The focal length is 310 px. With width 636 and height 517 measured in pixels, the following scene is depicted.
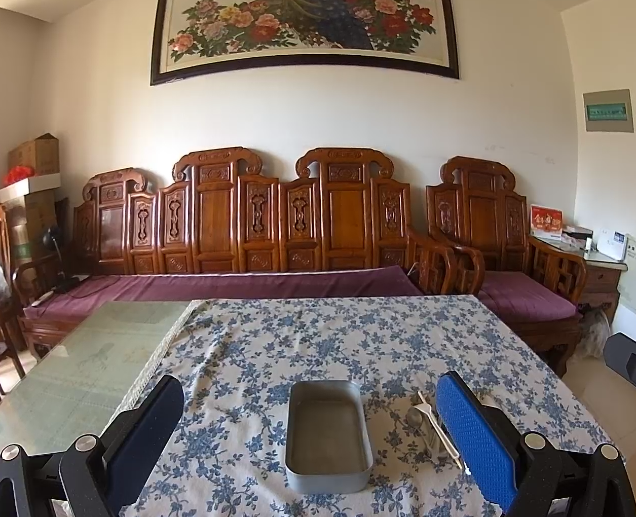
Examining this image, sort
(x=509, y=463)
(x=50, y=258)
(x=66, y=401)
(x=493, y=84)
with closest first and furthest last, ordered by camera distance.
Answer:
(x=509, y=463)
(x=66, y=401)
(x=50, y=258)
(x=493, y=84)

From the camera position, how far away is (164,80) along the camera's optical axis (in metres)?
1.484

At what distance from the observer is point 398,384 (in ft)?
1.950

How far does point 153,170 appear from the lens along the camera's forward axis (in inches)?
64.43

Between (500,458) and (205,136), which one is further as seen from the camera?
(205,136)

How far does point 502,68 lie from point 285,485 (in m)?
2.298

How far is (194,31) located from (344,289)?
5.716 ft

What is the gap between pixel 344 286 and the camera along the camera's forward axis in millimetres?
1410

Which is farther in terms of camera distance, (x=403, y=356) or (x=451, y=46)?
(x=451, y=46)

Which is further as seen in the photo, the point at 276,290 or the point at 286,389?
the point at 276,290

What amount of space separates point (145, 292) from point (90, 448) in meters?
1.519

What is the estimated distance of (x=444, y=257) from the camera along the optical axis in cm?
112.2

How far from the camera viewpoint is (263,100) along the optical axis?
1564 mm

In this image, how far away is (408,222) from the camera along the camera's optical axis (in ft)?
5.390

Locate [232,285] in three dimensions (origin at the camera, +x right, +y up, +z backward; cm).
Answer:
(-40.6, -12.6, -144.6)

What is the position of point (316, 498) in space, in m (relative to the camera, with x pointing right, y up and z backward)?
(0.001, -0.333, -0.341)

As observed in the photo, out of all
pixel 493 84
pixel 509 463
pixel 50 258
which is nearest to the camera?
pixel 509 463

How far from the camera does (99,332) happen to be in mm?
760

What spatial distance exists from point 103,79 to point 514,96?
2656 millimetres

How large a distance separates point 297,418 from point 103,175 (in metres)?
1.904

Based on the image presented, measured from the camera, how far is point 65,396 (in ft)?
1.566

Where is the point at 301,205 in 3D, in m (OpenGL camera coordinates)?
(-0.087, 0.284, -1.638)

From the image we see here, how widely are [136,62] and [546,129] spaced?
105.91 inches
